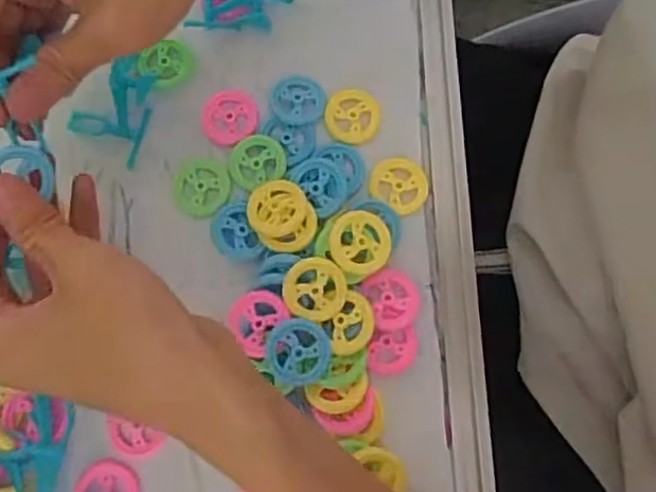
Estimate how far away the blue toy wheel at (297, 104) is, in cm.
34.0
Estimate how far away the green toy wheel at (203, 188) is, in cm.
33.2
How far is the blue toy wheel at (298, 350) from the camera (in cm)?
29.3
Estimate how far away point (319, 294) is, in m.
0.29
